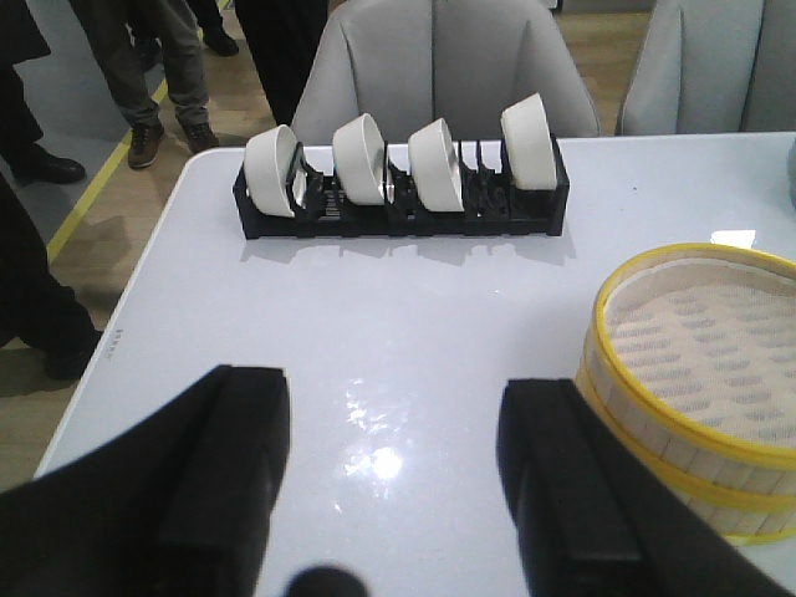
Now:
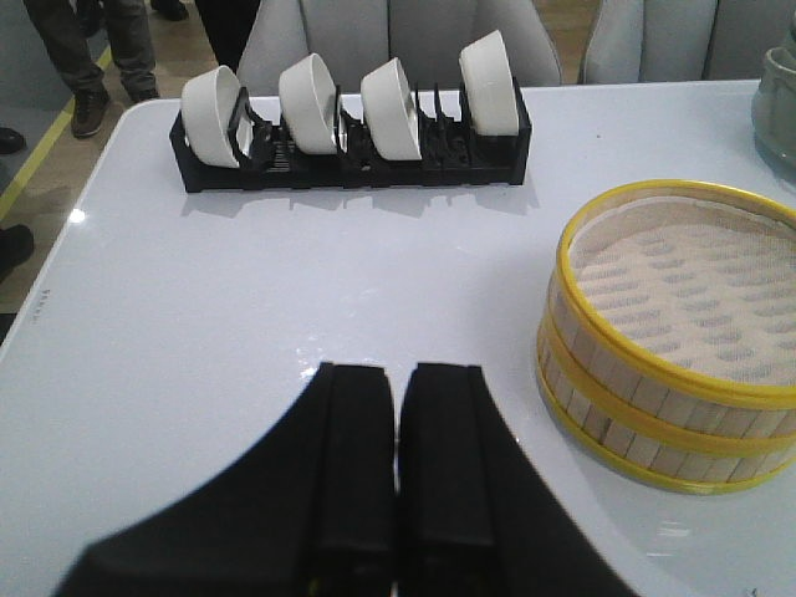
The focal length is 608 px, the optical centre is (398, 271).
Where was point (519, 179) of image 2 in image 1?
[557, 230]
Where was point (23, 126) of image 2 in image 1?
[82, 156]
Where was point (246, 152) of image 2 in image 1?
[300, 202]
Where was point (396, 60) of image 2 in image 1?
[441, 120]
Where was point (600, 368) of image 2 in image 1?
[632, 425]
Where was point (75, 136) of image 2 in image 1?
[131, 167]
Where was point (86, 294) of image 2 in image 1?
[156, 334]
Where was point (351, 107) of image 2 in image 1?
[397, 158]
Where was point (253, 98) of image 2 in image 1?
[306, 149]
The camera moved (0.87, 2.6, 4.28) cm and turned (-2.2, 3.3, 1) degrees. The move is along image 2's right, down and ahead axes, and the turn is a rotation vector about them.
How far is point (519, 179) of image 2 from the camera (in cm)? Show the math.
Match in image 1: (557, 230)
Lens distortion: small
With the camera's turn undone = (557, 230) rotated by (2.2, -3.3, -1) degrees = (520, 205)
Parallax in y = 205 − 179 = 26 px
Pixels from centre = 205 − 271 = -66 px
Depth = (focal length × move down − pixels from centre × move ahead) / parallax = (608 × 2.6 − (-66) × 4.28) / 26 = (1580.8 − (-282.48)) / 26 = 1863.28 / 26 = 71.7 cm
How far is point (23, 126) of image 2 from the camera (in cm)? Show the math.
Match in image 1: (82, 156)
Lens distortion: small
With the camera's turn undone = (82, 156) rotated by (2.2, -3.3, -1) degrees = (31, 134)
Parallax in x = 31 − 23 = 8 px, too small to triangulate
Depth ≈ 232.9 cm
